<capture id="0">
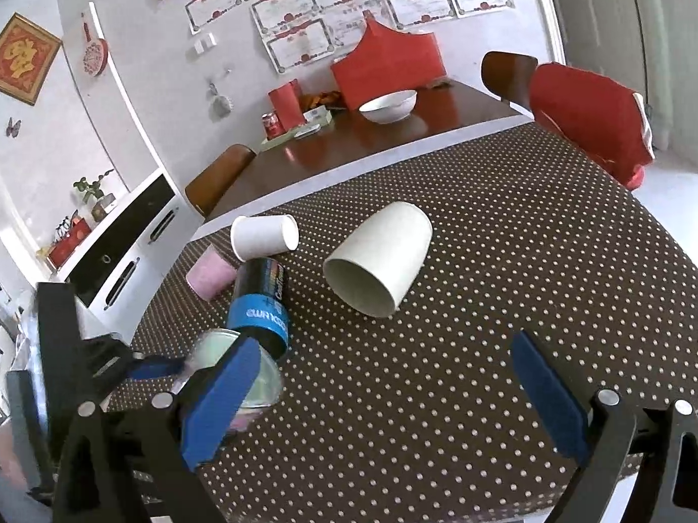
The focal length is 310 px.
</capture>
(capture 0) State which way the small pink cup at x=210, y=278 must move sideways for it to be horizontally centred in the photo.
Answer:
right
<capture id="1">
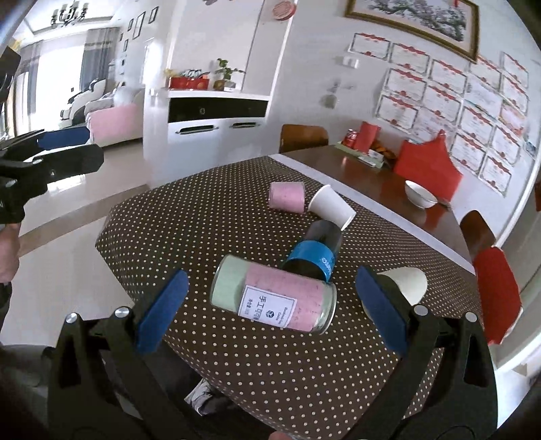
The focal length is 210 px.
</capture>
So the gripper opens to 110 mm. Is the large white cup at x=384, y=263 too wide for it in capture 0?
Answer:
no
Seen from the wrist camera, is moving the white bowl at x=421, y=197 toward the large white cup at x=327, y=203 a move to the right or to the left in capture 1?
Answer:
left
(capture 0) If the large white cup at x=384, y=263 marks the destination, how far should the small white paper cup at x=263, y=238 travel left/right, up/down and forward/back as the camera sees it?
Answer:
179 mm to the right / 27 mm down / 165 mm back
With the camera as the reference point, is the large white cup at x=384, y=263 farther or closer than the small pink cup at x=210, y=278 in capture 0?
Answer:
closer
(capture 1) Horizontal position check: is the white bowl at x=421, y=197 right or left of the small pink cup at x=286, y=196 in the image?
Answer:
right
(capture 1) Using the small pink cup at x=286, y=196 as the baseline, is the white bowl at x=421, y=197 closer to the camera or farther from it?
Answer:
farther
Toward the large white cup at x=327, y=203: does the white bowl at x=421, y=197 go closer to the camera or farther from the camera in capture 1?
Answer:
closer
